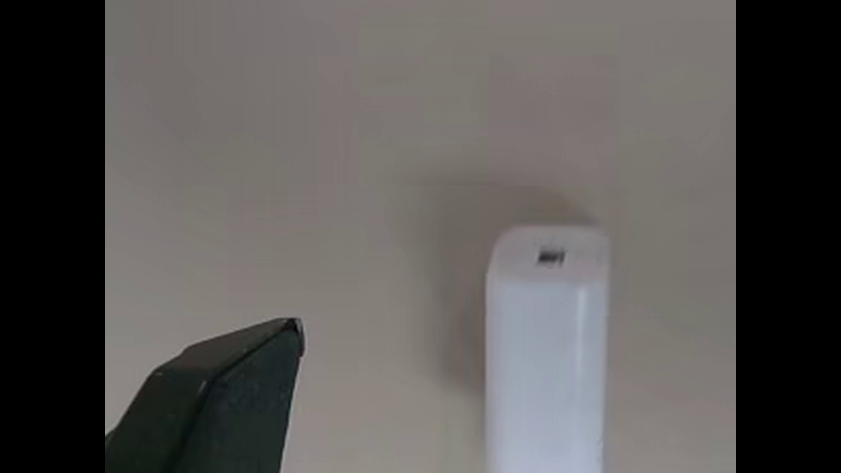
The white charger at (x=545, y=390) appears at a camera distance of 15.3 cm.
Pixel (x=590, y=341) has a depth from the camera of 14.9 cm.
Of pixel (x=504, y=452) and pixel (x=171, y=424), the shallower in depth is pixel (x=171, y=424).
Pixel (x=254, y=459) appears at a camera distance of 8.5 cm.
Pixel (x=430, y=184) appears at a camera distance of 17.4 cm.
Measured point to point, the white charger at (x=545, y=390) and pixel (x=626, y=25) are 7.3 cm apart.
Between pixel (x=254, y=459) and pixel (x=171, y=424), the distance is 1.7 cm.
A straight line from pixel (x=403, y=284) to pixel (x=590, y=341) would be 4.8 cm long.
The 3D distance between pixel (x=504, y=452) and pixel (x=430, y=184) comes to 5.8 cm.
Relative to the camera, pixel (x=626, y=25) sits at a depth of 15.7 cm.
